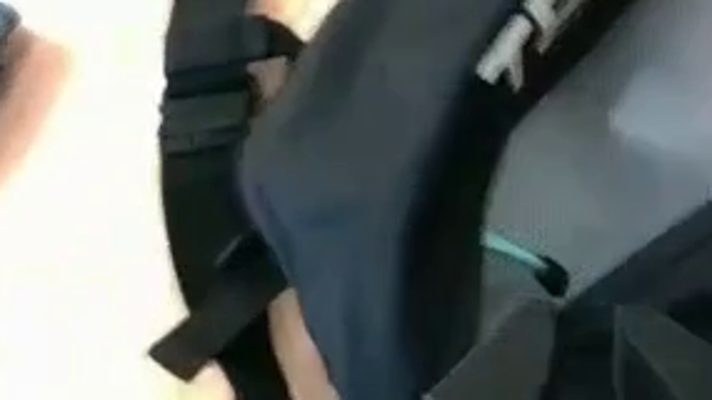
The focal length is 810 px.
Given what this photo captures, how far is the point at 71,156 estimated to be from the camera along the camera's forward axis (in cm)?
48.6

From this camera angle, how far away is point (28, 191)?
1.593 feet

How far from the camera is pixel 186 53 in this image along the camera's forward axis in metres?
0.46

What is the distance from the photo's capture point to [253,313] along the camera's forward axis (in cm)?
39.5

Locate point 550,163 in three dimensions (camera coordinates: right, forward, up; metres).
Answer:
(0.097, 0.392, 0.018)

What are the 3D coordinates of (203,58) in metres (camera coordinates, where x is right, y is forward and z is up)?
(-0.078, 0.456, 0.076)

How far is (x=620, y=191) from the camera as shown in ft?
1.24

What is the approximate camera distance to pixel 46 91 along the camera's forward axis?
1.665 feet

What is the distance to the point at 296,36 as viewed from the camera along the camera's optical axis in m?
0.46

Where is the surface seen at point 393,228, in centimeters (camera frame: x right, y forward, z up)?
(1.4, 28.1, -1.0)

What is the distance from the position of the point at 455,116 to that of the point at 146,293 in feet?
0.75

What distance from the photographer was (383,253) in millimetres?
283

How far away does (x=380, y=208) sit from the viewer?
286 millimetres
